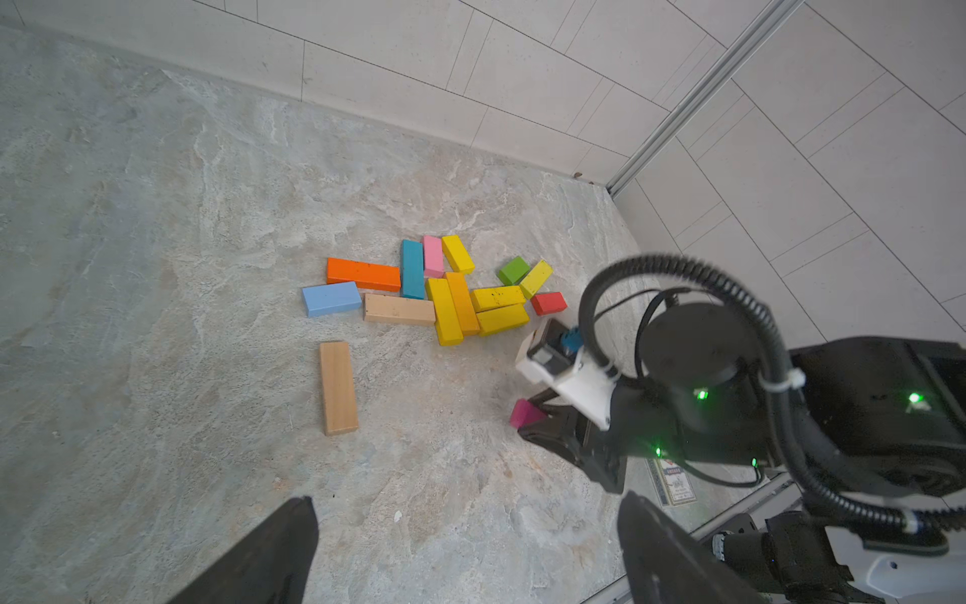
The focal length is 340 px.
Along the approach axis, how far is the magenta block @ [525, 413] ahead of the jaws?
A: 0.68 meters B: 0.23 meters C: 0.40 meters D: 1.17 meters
B: 0.23 meters
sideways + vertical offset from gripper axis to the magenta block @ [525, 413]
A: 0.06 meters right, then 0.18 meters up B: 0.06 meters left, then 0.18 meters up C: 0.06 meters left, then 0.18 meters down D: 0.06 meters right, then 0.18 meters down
D: 0.06 meters right, then 0.18 meters down
